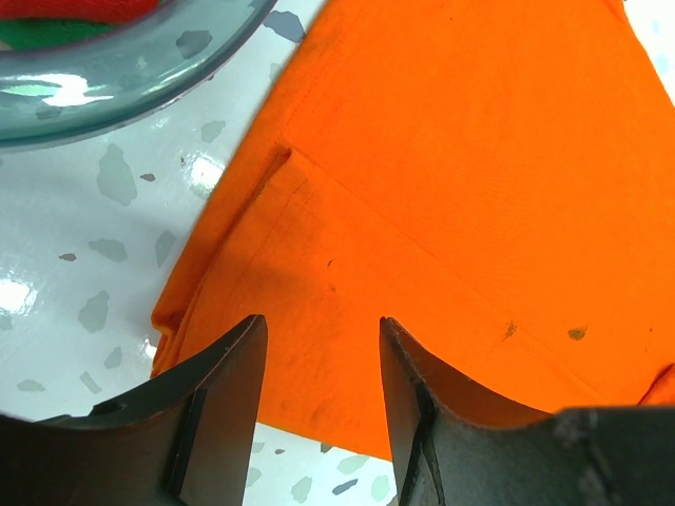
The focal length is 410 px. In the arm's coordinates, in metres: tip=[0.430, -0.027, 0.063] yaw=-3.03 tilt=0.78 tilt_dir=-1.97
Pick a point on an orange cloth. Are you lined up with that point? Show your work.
Orange cloth: at (454, 168)
Spot straight below the gripper: (279, 291)
Error right in the picture ≈ 0.100 m
Error up in the picture ≈ 0.058 m
Picture right, in the arm's axes = (cos(yaw), sin(yaw)) = (cos(-3.03), sin(-3.03)) = (-0.994, -0.111)
Picture up, in the arm's axes = (-sin(yaw), cos(yaw)) = (0.111, -0.994)
Move = error right * picture right + error up * picture up = 0.100 * (-0.994, -0.111) + 0.058 * (0.111, -0.994) = (-0.093, -0.069) m
Target = tip + move = (0.430, -0.027) + (-0.093, -0.069) = (0.337, -0.096) m
Length of the move = sqrt((-0.093)^2 + (-0.069)^2) = 0.116 m
Lined up (within 0.02 m)? 0.116 >= 0.02, so no
